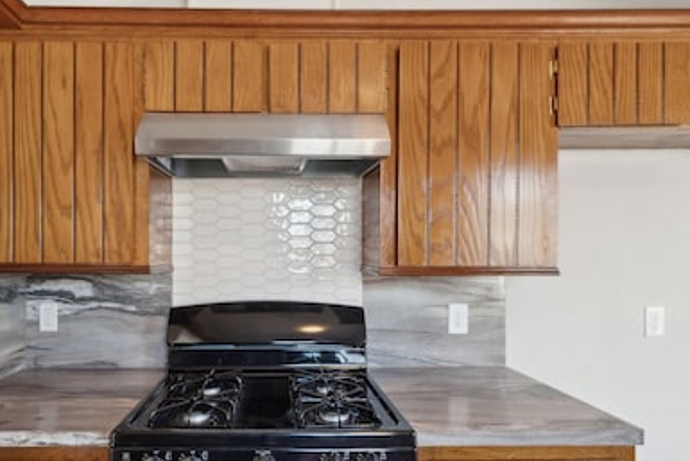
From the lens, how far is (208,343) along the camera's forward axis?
1942 mm

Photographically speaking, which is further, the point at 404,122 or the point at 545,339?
the point at 545,339

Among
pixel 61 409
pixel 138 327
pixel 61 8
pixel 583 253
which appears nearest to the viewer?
pixel 61 409

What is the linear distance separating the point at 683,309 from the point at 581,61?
1201 mm

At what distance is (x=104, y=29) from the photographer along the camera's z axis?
1716mm

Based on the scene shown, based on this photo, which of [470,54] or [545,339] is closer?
[470,54]

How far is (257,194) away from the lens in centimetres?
207

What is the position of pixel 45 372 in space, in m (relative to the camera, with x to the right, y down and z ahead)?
(-1.16, 0.55, 1.89)

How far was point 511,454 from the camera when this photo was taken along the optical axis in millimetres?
1397

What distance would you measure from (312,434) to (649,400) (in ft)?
5.69

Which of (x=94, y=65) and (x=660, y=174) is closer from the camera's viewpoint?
(x=94, y=65)

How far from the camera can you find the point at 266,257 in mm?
2063

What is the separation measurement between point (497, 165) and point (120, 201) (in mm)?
1260

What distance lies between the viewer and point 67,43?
5.60ft

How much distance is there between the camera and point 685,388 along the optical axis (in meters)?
2.36

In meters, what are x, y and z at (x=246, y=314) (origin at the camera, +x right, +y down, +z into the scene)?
(-0.39, 0.33, 1.99)

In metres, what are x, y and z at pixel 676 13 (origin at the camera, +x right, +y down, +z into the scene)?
(1.06, -0.70, 1.91)

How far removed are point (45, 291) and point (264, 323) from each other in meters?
0.89

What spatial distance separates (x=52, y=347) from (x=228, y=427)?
106 centimetres

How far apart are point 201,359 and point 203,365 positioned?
2 cm

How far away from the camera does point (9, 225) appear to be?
5.41ft

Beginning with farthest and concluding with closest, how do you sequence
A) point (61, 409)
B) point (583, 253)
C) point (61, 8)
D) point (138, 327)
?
point (583, 253), point (138, 327), point (61, 8), point (61, 409)

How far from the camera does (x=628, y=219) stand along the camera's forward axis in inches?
92.9
